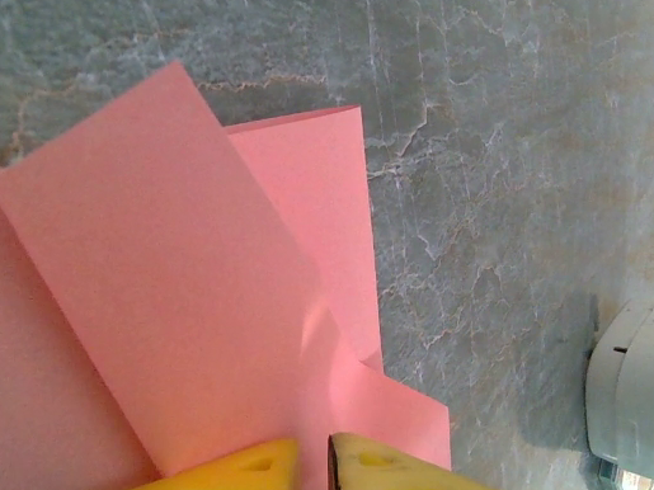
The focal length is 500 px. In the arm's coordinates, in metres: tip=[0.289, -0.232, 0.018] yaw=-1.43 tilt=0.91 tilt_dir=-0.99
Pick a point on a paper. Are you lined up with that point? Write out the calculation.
Paper: pixel (182, 282)
Where the gripper would land, going straight down: (307, 461)
Gap right in the image ≈ -0.024 m
Gap up in the image ≈ 0.037 m
Image right, in the arm's axes = (cos(yaw), sin(yaw)) = (cos(-1.43), sin(-1.43)) = (0.140, -0.990)
Image up, in the arm's axes = (-sin(yaw), cos(yaw)) = (0.990, 0.140)
Move = gap right × image right + gap up × image up = -0.024 × (0.140, -0.990) + 0.037 × (0.990, 0.140) = (0.033, 0.029) m
New position = tip + move = (0.289, -0.232) + (0.033, 0.029) = (0.322, -0.203) m
Distance to move = √(0.033² + 0.029²) = 0.044 m
Lined up (within 0.02 m)? 0.044 ≥ 0.02, so no
